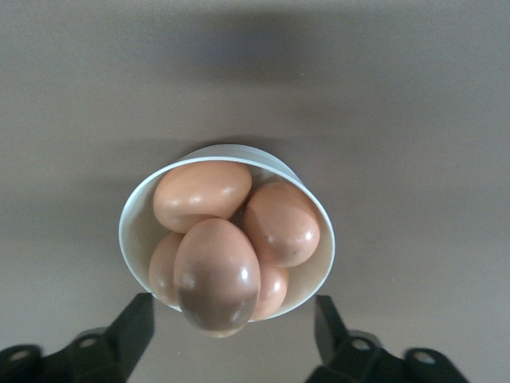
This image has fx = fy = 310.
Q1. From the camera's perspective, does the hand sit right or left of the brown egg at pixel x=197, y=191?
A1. Right

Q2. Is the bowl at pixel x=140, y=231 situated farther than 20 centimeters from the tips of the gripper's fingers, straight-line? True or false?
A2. False

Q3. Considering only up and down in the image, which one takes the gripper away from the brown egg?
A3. Down

